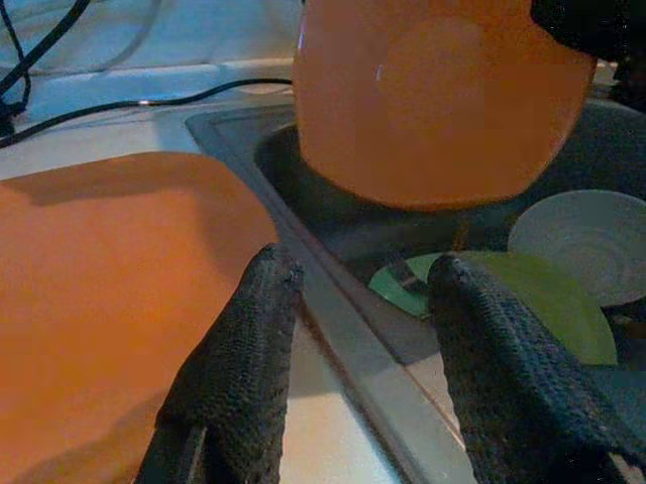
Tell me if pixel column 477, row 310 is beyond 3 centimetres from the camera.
Yes.
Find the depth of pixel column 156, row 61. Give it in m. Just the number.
0.411
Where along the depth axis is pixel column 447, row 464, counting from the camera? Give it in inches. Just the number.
5.0
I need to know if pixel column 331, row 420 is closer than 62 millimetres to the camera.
No.
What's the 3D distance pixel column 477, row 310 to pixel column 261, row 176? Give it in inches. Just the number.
9.3
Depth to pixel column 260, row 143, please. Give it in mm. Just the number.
350
